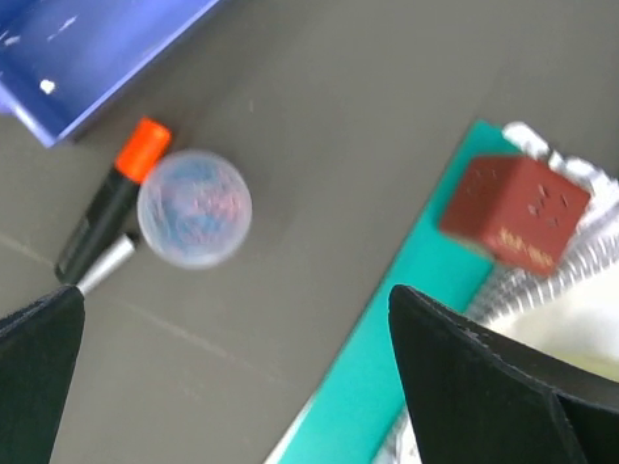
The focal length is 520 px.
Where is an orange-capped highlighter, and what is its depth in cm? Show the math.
Location: (97, 230)
Edge pixels: (96, 194), (128, 213)
Apparent size = √((128 - 96)² + (213 - 194)²) = 37 px
Real size ≈ 2.1 cm
Depth = focal length · real size / apparent size = 520 · 2.1 / 37 = 29.5 cm
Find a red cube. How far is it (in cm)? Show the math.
Location: (514, 209)
Edge pixels: (461, 181), (569, 237)
Apparent size = √((569 - 461)² + (237 - 181)²) = 122 px
Real size ≈ 7.0 cm
Depth = focal length · real size / apparent size = 520 · 7.0 / 122 = 29.8 cm
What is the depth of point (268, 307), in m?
0.335
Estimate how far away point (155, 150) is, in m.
0.291
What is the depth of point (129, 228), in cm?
31.3
